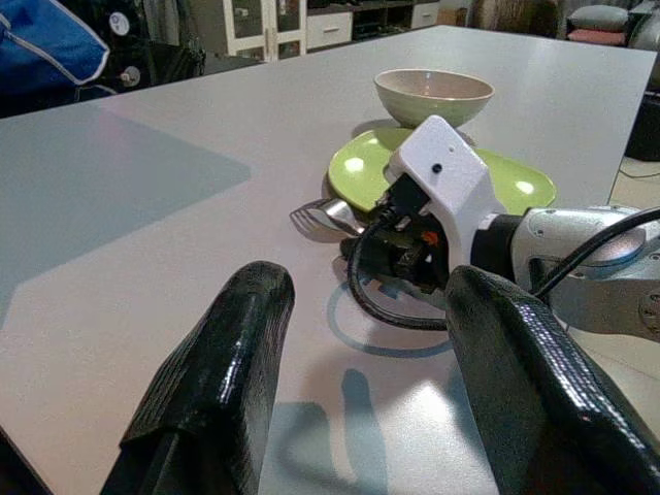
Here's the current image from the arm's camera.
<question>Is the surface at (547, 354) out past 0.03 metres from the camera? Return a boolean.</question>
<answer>true</answer>
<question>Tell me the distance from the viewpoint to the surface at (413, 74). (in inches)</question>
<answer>23.1 inches</answer>
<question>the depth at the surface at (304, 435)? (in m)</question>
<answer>0.206 metres</answer>
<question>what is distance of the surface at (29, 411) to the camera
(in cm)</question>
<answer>21.3 centimetres</answer>
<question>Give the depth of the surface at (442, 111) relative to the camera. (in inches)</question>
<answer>19.4 inches</answer>
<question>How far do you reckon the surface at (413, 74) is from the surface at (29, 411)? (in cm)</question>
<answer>56.2 centimetres</answer>
